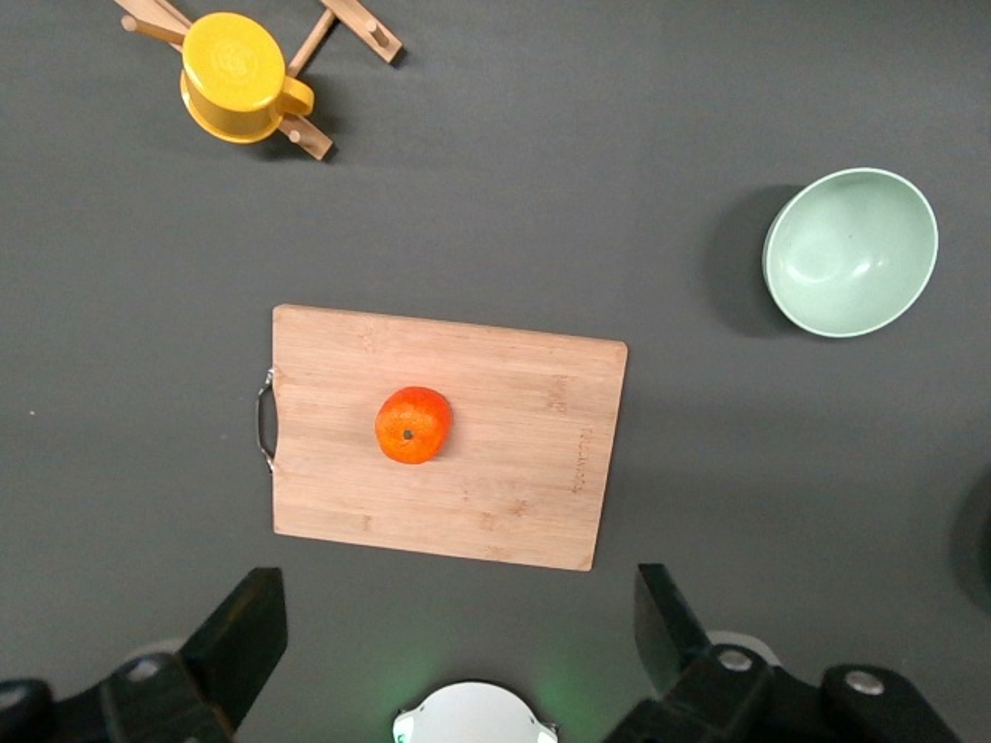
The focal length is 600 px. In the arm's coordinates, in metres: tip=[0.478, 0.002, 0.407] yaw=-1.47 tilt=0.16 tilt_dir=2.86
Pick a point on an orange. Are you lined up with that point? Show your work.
Orange: at (414, 418)
Going straight down, the gripper lands at: (515, 341)
Gap right in the picture ≈ -0.086 m
Gap up in the picture ≈ -0.057 m
Picture right, in the arm's axes = (cos(yaw), sin(yaw)) = (cos(-1.47), sin(-1.47)) = (0.101, -0.995)
Picture up, in the arm's axes = (-sin(yaw), cos(yaw)) = (0.995, 0.101)
Move = gap right × picture right + gap up × picture up = -0.086 × (0.101, -0.995) + (-0.057) × (0.995, 0.101) = (-0.065, 0.080) m
New position = tip + move = (0.478, 0.002) + (-0.065, 0.080) = (0.413, 0.082) m
Length of the move = √((-0.065)² + 0.080²) = 0.103 m
Lined up (within 0.02 m)? 0.103 ≥ 0.02, so no
